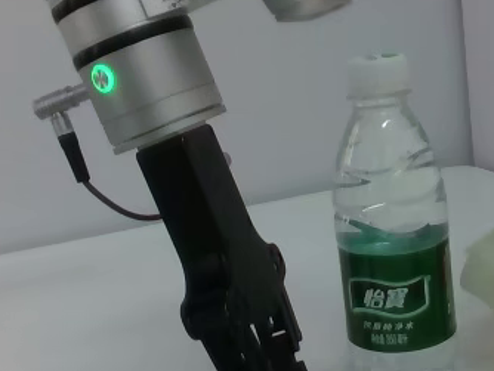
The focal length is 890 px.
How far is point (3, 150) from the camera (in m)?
0.832
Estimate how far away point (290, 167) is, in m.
0.940
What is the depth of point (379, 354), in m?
0.463
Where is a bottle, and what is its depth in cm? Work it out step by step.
Position in the image: (391, 212)
Endpoints: (337, 230), (447, 222)
Apparent size = sqrt((447 - 337)^2 + (230 - 222)^2) = 110 px
Actual size: about 5.7 cm
Distance from the camera = focal length * actual size / apparent size = 890 * 5.7 / 110 = 46.1 cm
